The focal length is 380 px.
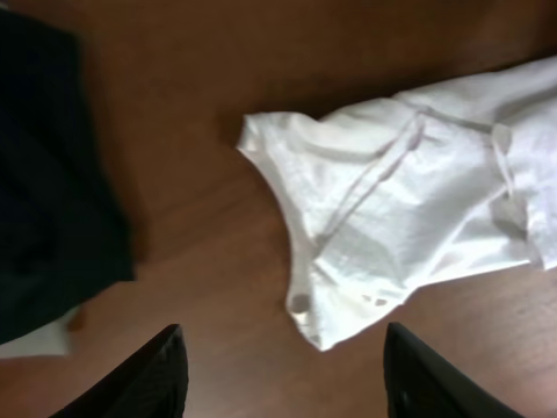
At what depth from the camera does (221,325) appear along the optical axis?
13.91 inches

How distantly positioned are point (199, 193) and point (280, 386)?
0.198 m

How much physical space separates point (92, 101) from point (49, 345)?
8.49 inches

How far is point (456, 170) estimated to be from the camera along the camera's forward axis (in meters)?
0.324

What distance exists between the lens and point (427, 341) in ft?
1.150

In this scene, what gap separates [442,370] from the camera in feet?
0.221

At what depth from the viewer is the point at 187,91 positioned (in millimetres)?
334

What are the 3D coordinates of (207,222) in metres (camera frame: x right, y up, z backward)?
(-0.064, -0.012, -0.344)

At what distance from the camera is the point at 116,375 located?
0.068 metres

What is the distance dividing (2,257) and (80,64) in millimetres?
176

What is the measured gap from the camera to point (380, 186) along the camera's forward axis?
1.076 ft

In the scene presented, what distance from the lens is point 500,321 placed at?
0.347 meters

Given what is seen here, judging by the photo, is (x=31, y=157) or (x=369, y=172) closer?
(x=31, y=157)

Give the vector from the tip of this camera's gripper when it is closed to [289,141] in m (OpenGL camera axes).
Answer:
(0.008, 0.092, -0.226)

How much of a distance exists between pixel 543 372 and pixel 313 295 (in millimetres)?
236

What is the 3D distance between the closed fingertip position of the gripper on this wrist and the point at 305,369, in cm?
28.8

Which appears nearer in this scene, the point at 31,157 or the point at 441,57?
the point at 31,157

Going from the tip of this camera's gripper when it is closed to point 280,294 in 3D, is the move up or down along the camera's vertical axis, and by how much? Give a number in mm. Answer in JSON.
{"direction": "down", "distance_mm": 45}

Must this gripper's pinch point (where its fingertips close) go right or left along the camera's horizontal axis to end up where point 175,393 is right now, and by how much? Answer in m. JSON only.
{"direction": "left", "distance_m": 0.025}

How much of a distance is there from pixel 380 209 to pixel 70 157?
25.9 centimetres

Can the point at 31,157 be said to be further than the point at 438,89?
No

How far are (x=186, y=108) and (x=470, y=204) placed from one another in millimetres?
264

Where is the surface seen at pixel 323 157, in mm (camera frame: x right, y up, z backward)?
(38, 44, -321)

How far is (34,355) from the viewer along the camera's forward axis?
32.9cm

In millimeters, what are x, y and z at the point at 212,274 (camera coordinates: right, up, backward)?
(-60, -60, -349)
